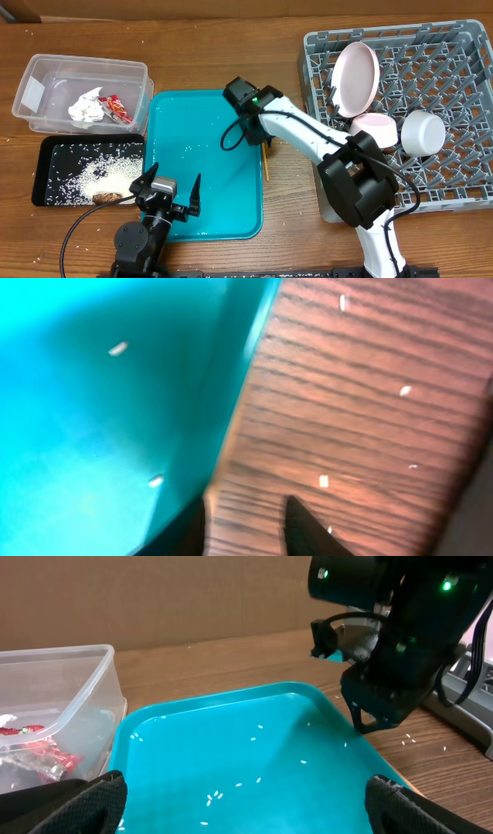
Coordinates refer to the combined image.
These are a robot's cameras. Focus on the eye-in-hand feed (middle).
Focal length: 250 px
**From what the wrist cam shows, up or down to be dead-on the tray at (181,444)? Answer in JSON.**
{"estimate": "up"}

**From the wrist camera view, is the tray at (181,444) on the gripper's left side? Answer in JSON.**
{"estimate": true}

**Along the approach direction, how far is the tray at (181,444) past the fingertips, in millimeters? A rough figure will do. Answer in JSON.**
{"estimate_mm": 19}

